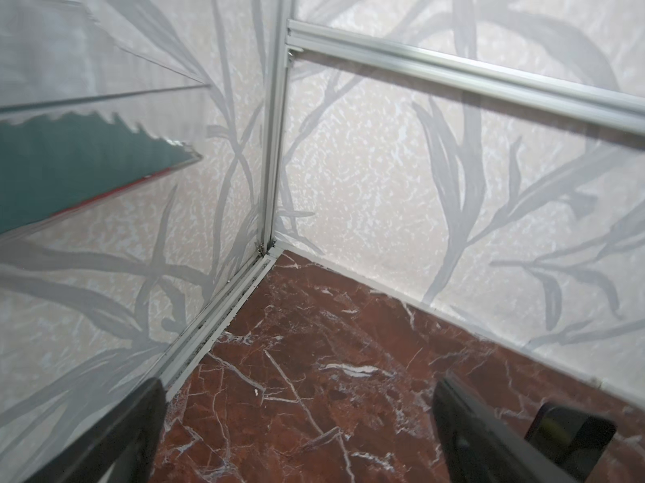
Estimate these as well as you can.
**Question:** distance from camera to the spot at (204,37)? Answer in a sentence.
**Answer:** The estimated depth of the spot at (204,37) from the camera is 0.311 meters.

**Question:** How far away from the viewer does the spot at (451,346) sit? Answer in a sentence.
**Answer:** The spot at (451,346) has a depth from the camera of 0.531 meters.

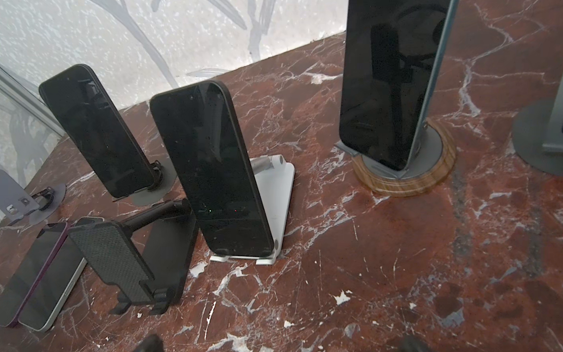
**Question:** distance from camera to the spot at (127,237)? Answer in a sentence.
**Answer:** The estimated depth of the spot at (127,237) from the camera is 0.230 meters.

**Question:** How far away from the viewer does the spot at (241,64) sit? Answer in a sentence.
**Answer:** The spot at (241,64) has a depth from the camera of 0.558 meters.

